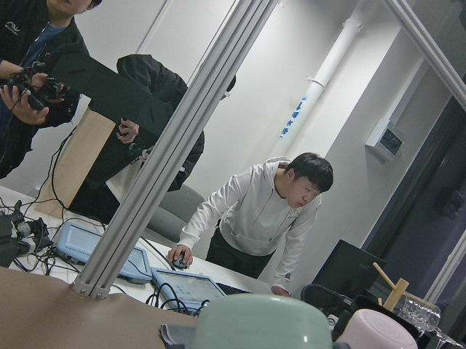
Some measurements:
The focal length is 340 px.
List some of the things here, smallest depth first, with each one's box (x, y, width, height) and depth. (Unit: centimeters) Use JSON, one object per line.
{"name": "light green bowl", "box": [193, 294, 139, 55], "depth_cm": 18.1}
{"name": "clear glass", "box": [393, 294, 48, 38], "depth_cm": 90.8}
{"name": "black monitor", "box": [312, 240, 73, 59], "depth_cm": 114.7}
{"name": "black monitor", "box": [50, 52, 123, 93], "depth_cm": 115.4}
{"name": "wooden board", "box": [34, 108, 81, 109], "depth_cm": 116.5}
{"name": "black keyboard", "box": [216, 283, 35, 12], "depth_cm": 138.2}

